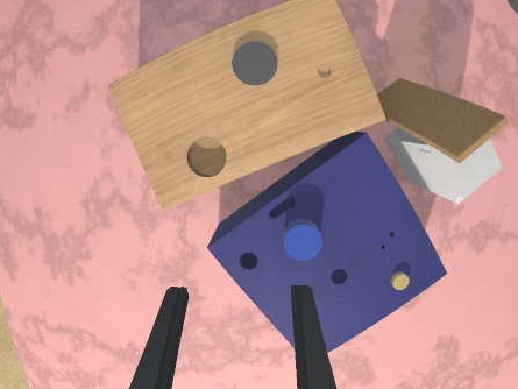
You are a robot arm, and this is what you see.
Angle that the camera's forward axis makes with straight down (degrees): 12
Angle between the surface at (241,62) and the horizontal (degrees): 0
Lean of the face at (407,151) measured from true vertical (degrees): 0
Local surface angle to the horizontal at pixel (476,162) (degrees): 0
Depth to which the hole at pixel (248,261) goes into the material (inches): 1
